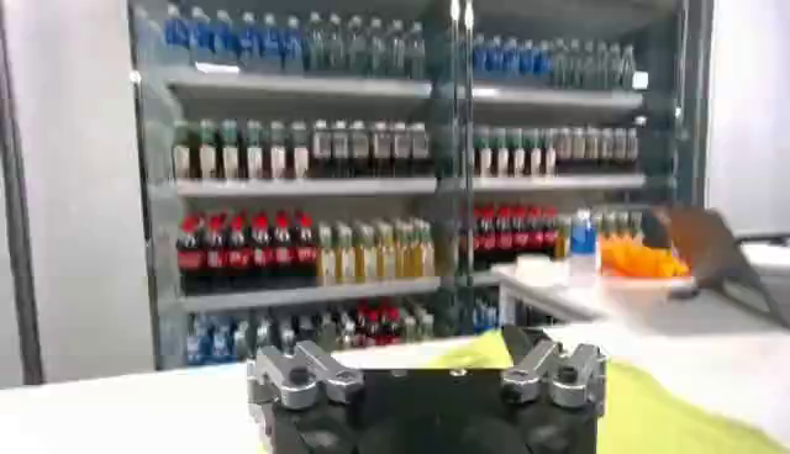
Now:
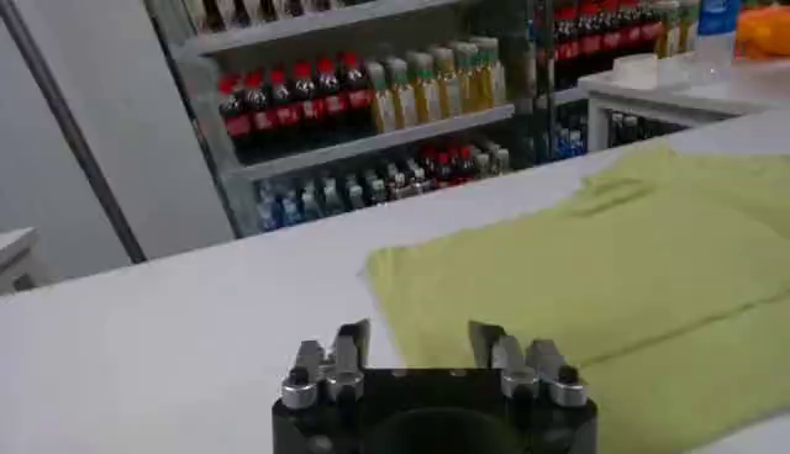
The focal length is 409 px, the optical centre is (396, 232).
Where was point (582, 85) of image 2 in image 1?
[494, 273]
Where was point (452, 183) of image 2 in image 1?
[380, 340]
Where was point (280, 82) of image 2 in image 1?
[239, 228]
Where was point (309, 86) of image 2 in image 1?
[263, 237]
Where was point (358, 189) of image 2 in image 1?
[290, 334]
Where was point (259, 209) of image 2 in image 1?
[188, 340]
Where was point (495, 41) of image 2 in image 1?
[428, 225]
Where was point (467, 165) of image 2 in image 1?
[394, 326]
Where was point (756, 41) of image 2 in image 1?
[615, 262]
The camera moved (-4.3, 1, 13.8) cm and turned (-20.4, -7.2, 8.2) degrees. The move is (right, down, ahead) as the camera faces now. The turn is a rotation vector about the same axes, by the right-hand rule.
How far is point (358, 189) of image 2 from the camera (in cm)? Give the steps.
Match in image 1: (290, 334)
Lens distortion: small
With the camera's turn undone = (290, 334) rotated by (20.4, 7.2, -8.2) degrees = (350, 196)
Shift in x = 350 − 358 = -8 px, too small to triangulate
Depth ≈ 131.1 cm
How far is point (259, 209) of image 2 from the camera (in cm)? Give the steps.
Match in image 1: (188, 340)
Lens distortion: small
With the camera's turn undone = (188, 340) rotated by (20.4, 7.2, -8.2) degrees = (261, 213)
Shift in y = 213 − 209 = 4 px, too small to triangulate
Depth ≈ 132.8 cm
